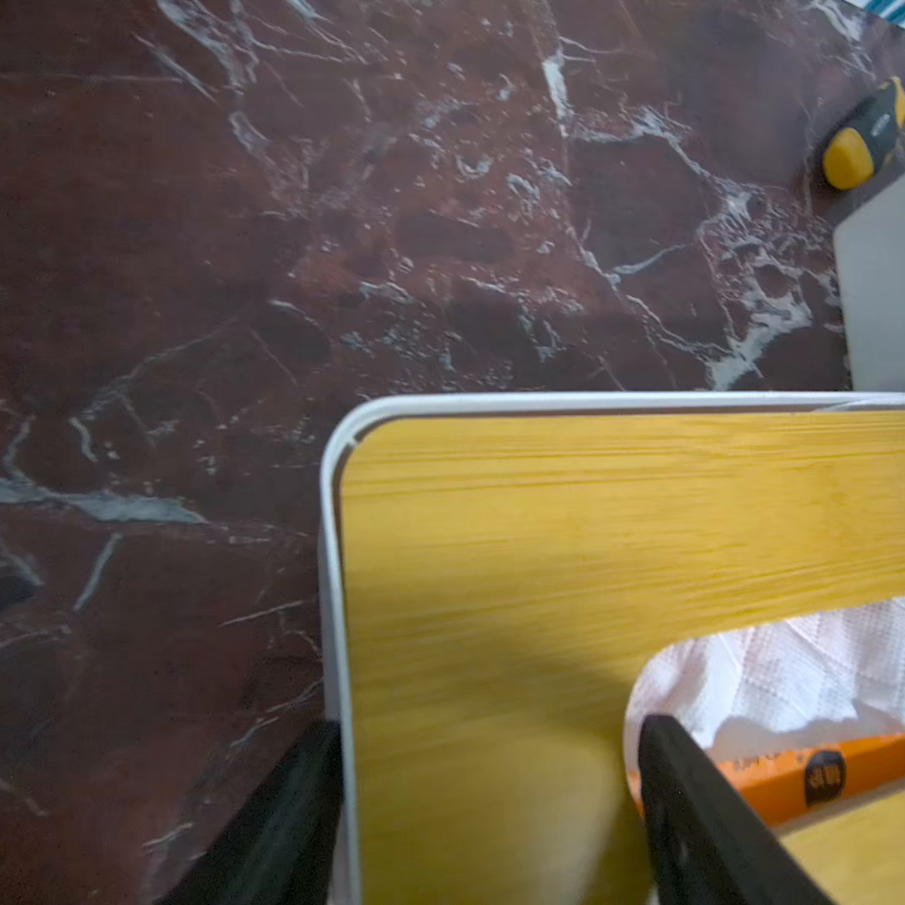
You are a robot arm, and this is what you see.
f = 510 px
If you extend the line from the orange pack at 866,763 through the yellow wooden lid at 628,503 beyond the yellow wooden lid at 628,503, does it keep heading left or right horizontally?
left
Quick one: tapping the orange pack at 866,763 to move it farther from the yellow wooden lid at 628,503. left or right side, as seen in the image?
left
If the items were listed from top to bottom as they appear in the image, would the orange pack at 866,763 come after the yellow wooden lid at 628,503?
yes
